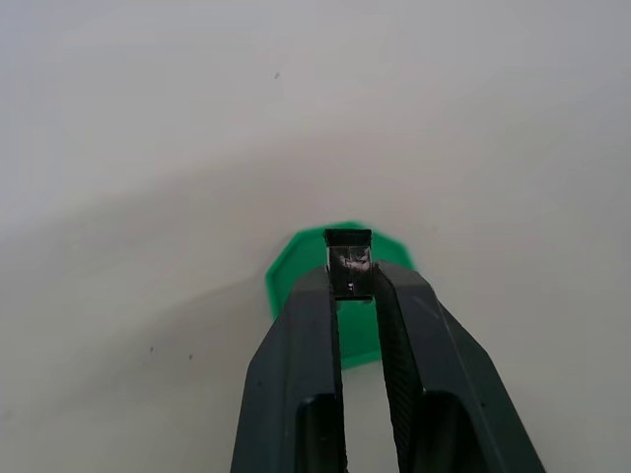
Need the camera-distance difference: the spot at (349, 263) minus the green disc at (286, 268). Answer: Around -2 centimeters, I think.
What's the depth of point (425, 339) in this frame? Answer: It's about 7 centimeters away.
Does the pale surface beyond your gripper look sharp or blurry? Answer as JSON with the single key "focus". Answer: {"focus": "blurry"}
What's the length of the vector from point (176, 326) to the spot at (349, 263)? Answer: Approximately 6 centimeters.
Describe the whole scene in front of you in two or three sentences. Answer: Your dark gripper fingers reach up from the bottom of the view, with a small black block at their tips. Behind them, a flat green shape with straight edges lies on a pale surface. The rest of the surface is mostly empty, apart from a few tiny dark specks.
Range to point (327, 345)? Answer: About 6 centimeters from the camera.
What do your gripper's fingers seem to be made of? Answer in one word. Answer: Plastic
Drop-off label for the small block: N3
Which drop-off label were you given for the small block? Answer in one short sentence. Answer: The drop-off label is N3.
